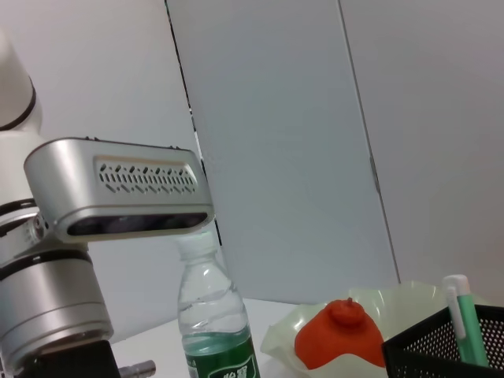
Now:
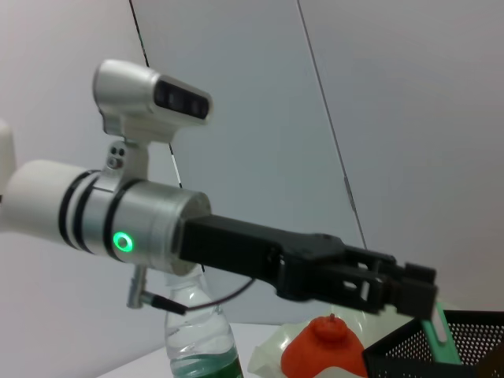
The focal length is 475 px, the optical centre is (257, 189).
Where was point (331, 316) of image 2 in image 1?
[349, 300]
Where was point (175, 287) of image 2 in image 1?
[189, 263]
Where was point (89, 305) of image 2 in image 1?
[106, 274]
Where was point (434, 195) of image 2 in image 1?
[465, 181]
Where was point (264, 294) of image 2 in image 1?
[281, 273]
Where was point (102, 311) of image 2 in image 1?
[119, 280]
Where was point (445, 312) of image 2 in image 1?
[476, 307]
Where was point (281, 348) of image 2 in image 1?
[295, 329]
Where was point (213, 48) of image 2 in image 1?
[240, 17]
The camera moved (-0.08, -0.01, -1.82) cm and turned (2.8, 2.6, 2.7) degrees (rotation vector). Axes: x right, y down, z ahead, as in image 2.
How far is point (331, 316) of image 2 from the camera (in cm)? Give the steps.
Same point in image 1: (349, 300)
Lens distortion: small
Corrected for the turn = (349, 300) rotated by (-2.8, -2.6, -2.7) degrees = (334, 320)
Parallax in y = 320 − 316 = 4 px, too small to triangulate
Depth ≈ 50.6 cm
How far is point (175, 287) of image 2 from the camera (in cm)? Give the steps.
Same point in image 1: (189, 263)
Lens distortion: small
Corrected for the turn = (189, 263) rotated by (-2.8, -2.6, -2.7) degrees = (170, 291)
Parallax in x = 170 − 175 = -5 px, too small to triangulate
Depth ≈ 42.3 cm
